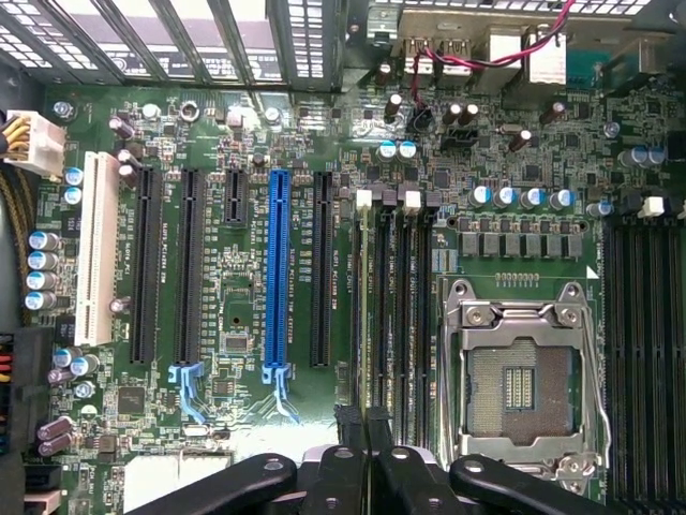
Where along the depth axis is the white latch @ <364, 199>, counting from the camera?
I'd say 188 millimetres.
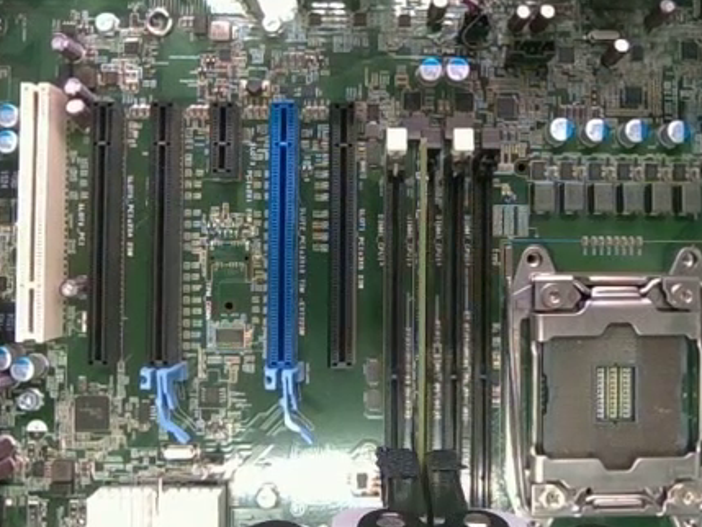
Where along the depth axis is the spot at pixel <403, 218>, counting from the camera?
I'd say 224 millimetres.
